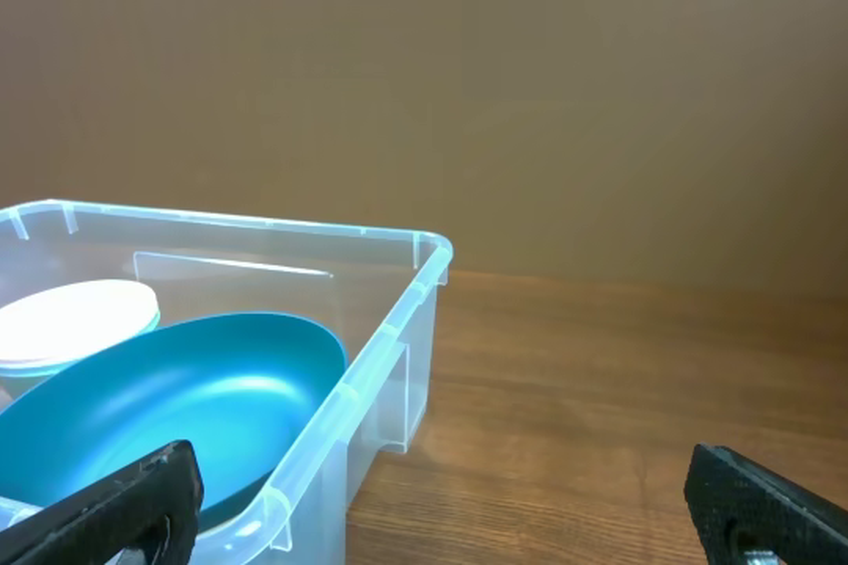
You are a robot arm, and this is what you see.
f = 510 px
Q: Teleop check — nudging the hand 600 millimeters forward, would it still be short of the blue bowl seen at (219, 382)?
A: No.
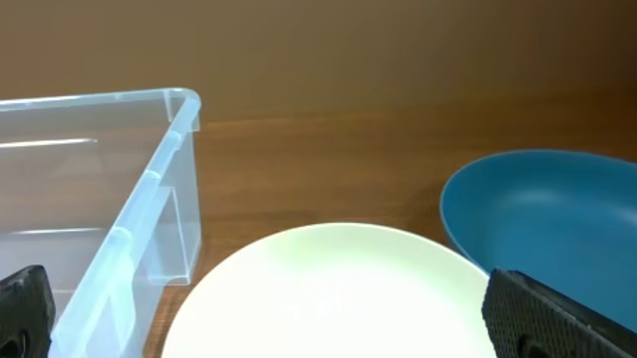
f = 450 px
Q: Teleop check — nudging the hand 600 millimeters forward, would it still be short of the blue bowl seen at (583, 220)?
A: No.
